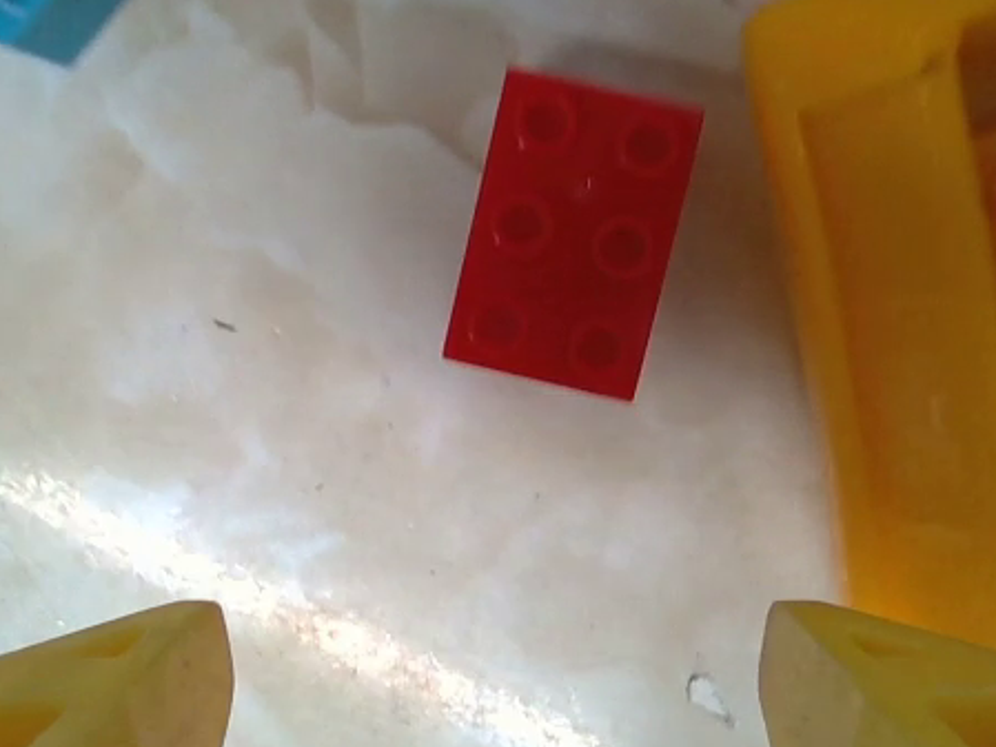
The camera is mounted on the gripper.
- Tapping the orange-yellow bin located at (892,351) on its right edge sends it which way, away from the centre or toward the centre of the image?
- toward the centre
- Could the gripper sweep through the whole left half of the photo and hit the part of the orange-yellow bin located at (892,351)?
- no
